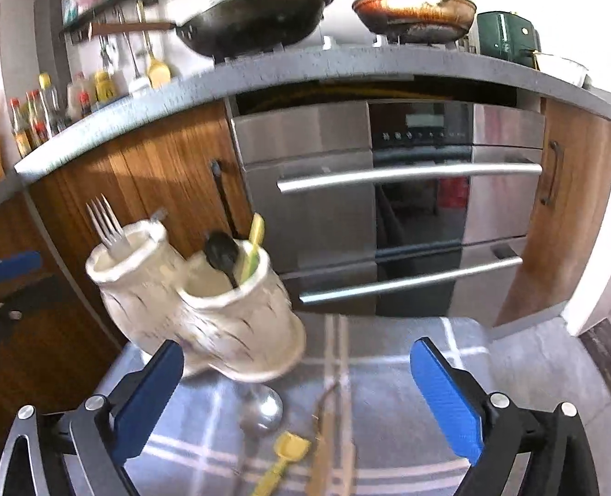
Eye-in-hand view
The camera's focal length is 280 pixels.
[INFO] measured distance the metal spoon @ (261, 412) to the yellow spatula @ (261, 493) (millimeters): 81
[INFO] Euclidean distance the spot at (293, 464) to the cloth @ (408, 424) (millimeters): 105
[INFO] straight-line distance the spot at (510, 147) to the holder @ (201, 304) (millimeters): 564
[INFO] the metal spoon @ (261, 412) depth from viewpoint (millimeters): 228
[INFO] depth to the yellow spatula @ (261, 493) (millimeters): 159
